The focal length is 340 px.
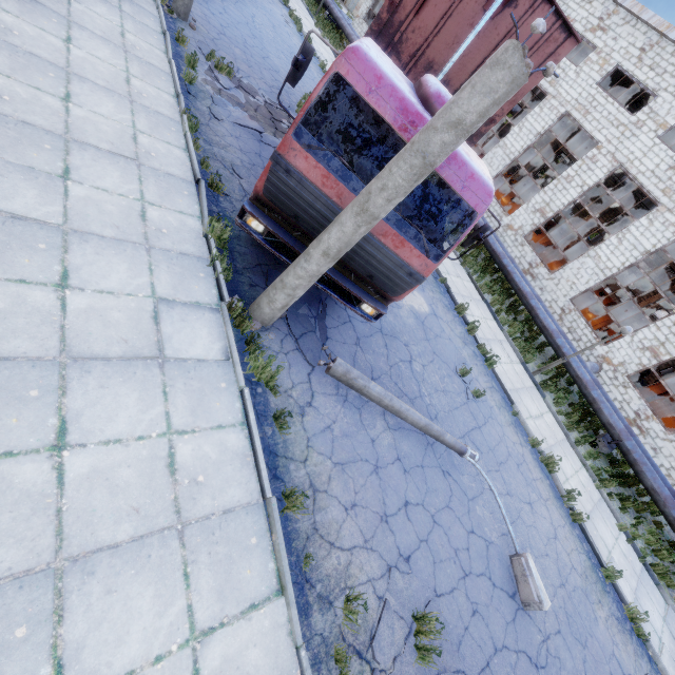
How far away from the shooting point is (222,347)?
16.7 feet

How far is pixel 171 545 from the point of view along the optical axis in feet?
11.4

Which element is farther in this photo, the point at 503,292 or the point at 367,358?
the point at 503,292

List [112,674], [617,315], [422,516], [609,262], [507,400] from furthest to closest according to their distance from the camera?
[617,315], [609,262], [507,400], [422,516], [112,674]

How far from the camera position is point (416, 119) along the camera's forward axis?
4.39m

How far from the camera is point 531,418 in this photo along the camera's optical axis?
11.0m

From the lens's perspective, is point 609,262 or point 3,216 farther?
point 609,262

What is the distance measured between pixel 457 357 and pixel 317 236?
683 cm

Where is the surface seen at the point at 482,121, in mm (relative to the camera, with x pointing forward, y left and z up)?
(3242, -1393, 2072)

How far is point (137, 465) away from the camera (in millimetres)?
3650

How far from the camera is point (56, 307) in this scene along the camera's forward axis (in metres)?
3.98

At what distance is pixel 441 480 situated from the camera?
6621 mm

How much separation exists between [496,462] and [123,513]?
7.84 meters

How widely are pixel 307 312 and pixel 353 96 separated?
7052 mm

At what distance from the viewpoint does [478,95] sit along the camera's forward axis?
10.0 ft

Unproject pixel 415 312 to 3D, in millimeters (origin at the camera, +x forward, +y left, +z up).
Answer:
(9805, -2252, 720)

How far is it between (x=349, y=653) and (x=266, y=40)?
2030 cm

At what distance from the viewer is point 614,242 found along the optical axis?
16562 millimetres

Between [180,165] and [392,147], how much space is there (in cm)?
752

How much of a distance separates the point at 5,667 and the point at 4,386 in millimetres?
2270

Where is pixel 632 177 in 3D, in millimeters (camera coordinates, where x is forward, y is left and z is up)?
(16312, -14248, 7723)

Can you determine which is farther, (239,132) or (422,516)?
(239,132)

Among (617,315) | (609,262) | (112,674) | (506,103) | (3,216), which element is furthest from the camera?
(617,315)
